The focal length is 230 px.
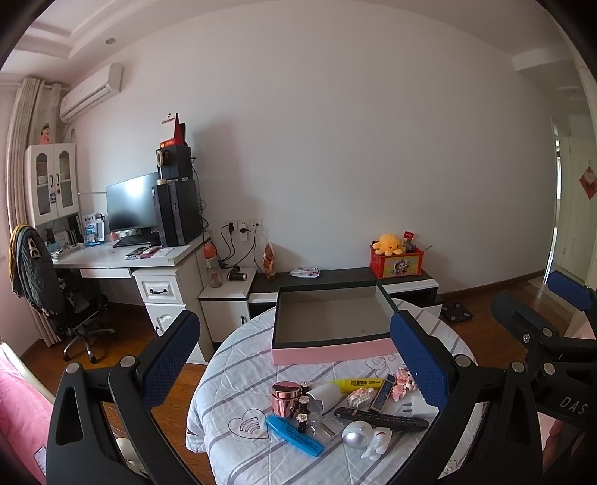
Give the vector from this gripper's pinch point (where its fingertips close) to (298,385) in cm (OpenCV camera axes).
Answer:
(0.8, 18.7, 18.5)

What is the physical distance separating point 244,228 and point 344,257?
2.364 feet

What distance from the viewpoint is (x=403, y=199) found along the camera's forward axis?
1.46 m

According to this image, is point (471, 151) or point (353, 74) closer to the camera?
point (353, 74)

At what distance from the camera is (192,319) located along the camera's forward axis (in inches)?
3.84

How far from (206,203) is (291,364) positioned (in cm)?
132.4

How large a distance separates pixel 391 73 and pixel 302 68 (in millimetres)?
651

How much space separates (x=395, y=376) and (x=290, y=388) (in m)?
0.20

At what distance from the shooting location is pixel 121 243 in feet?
4.44

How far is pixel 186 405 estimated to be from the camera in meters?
0.93

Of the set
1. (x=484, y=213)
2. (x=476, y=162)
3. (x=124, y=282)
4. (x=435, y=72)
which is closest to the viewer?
(x=435, y=72)

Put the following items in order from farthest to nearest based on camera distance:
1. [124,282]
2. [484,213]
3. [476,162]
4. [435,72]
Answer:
1. [124,282]
2. [484,213]
3. [476,162]
4. [435,72]

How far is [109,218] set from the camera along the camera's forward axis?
1350 mm

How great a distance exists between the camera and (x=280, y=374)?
0.39 meters

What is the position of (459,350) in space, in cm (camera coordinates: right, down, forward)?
(36.1, 22.8, 36.5)

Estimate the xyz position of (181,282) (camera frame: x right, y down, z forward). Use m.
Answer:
(-0.580, 0.193, 1.082)

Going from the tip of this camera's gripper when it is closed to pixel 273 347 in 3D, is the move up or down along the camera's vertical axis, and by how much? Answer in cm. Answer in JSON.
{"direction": "down", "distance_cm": 15.9}

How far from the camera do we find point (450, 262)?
1596 mm

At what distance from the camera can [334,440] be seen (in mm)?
244

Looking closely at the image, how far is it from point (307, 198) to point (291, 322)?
41.32 inches

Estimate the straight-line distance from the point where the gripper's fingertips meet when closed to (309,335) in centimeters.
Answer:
40.5

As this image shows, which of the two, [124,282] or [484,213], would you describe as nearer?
[484,213]

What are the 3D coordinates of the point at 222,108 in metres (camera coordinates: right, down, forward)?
(-0.476, -0.926, 1.300)

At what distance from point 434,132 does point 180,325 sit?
186.0cm

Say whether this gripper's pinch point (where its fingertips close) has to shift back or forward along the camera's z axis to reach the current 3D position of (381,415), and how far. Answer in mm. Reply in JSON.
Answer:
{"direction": "forward", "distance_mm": 137}

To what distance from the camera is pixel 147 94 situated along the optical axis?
1.24 m
